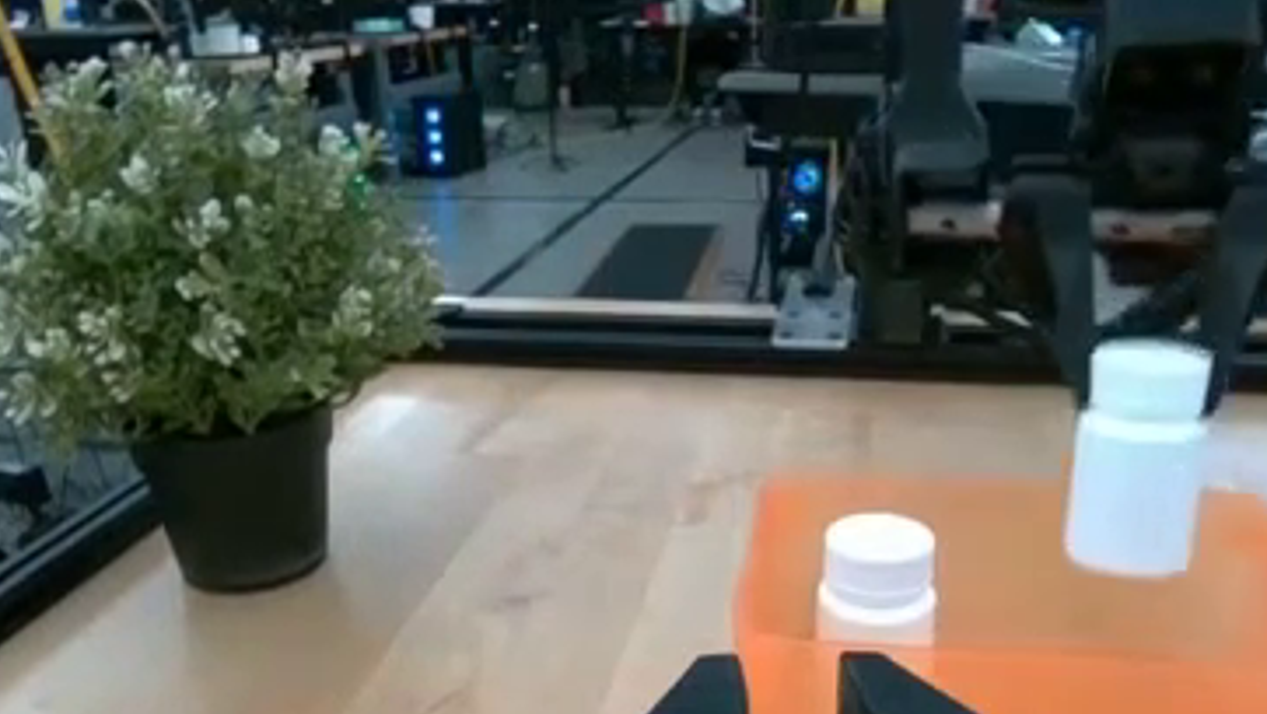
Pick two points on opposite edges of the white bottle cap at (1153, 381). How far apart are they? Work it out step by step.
Physical size ~ 3.3 cm
Edges: (1093, 381), (1205, 381)
Apparent size = 1205 - 1093 = 112 px
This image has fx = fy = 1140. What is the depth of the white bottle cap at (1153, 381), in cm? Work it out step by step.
Distance from the camera = focal length * physical size / apparent size = 1140 * 3.3 / 112 = 33.6 cm
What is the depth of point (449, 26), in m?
4.165
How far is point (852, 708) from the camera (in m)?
0.097
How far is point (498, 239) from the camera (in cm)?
359.6
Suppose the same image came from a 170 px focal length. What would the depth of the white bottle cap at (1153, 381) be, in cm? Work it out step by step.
Distance from the camera = focal length * physical size / apparent size = 170 * 3.3 / 112 = 5.0 cm
